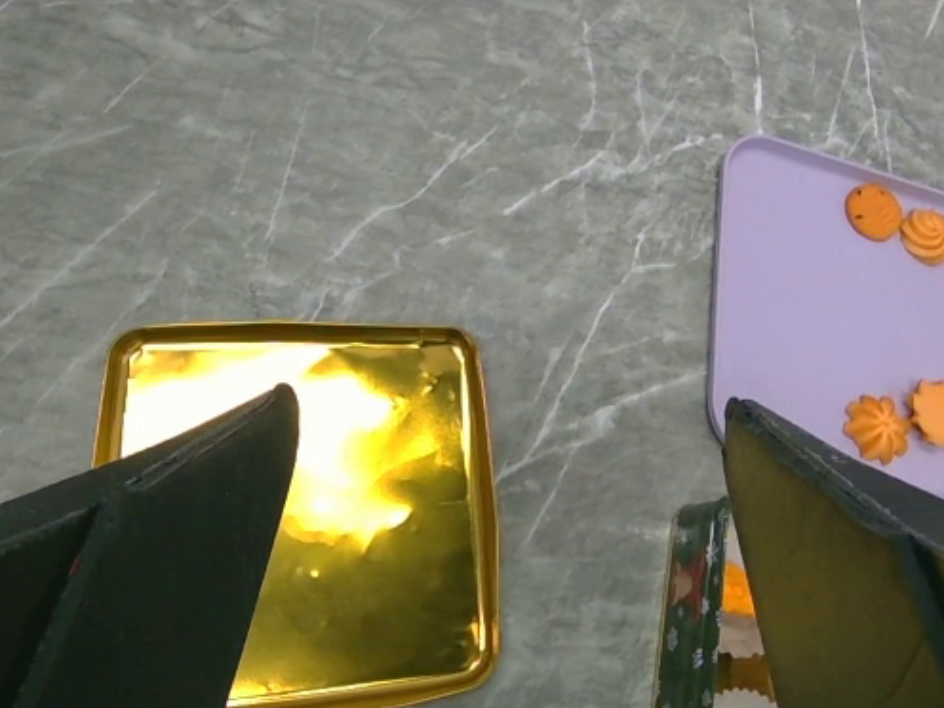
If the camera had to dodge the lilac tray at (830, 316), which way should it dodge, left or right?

left

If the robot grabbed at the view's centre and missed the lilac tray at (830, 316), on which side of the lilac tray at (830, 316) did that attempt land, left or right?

left

